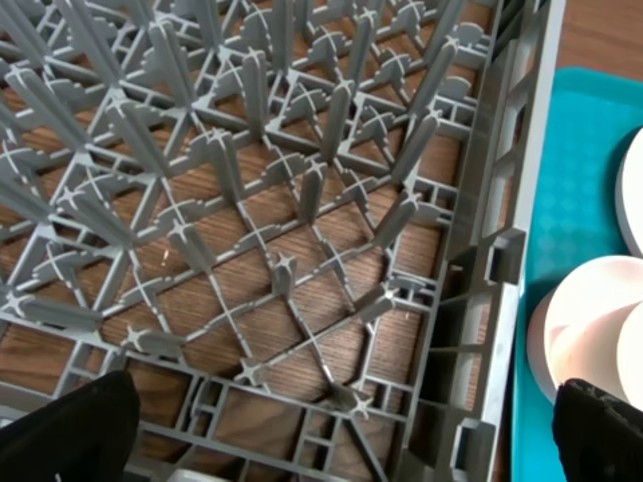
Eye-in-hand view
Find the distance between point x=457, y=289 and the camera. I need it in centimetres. 28.4 cm
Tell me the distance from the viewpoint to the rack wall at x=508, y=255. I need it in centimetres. 22.5 cm
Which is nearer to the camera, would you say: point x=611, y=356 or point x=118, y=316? Point x=611, y=356
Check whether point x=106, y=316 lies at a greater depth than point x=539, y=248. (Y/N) N
